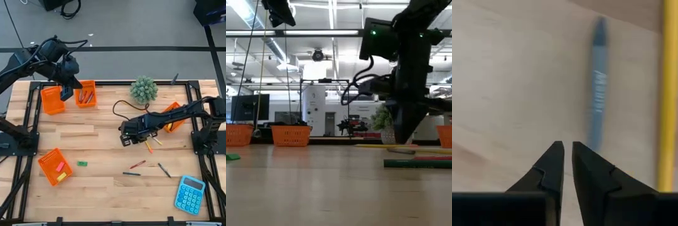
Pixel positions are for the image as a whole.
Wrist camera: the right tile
**Question:** If the gripper were to line up with the grey crayon near (x=597, y=100), would it shift left or right?
**Answer:** right

